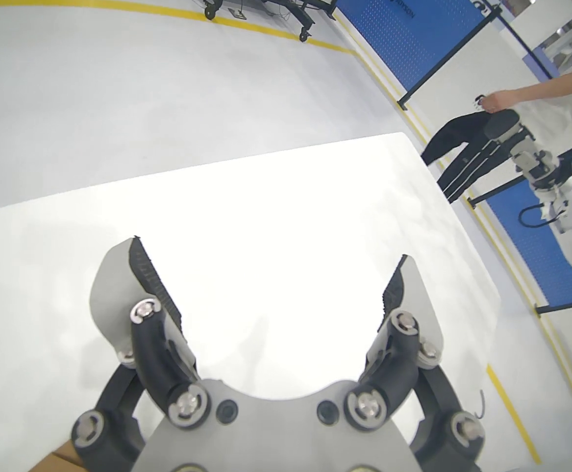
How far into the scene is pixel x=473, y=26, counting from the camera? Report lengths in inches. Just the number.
84.9
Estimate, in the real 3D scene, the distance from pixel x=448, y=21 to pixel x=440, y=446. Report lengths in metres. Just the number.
3.526
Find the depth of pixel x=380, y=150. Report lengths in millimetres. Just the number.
601
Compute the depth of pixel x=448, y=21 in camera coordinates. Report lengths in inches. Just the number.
89.5
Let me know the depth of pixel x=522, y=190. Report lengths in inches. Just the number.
96.2
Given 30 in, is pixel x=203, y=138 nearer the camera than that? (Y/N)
N
